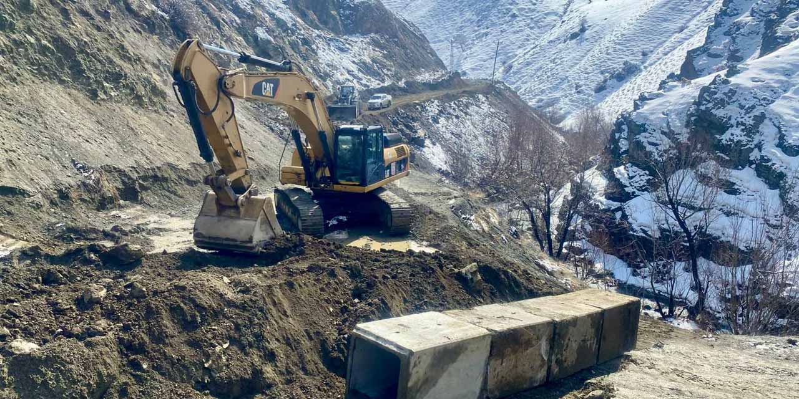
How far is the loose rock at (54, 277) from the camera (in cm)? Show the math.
Opposite edges: (41, 280), (67, 279)
True span: about 30.7 cm
Span in pixels = sqrt((67 - 41)^2 + (280 - 279)^2) = 26 px
Focal length: about 600 px
Depth = focal length * true span / span in pixels = 600 * 30.7 / 26 = 708.5 cm
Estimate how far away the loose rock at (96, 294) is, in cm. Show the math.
Opposite edges: (82, 295), (107, 295)
True span: about 26.9 cm
Span in pixels = 107 - 82 = 25 px
Depth = focal length * true span / span in pixels = 600 * 26.9 / 25 = 645.6 cm
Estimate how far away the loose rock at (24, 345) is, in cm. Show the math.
Opposite edges: (9, 346), (40, 346)
True span: about 27.8 cm
Span in pixels = 40 - 9 = 31 px
Depth = focal length * true span / span in pixels = 600 * 27.8 / 31 = 538.1 cm
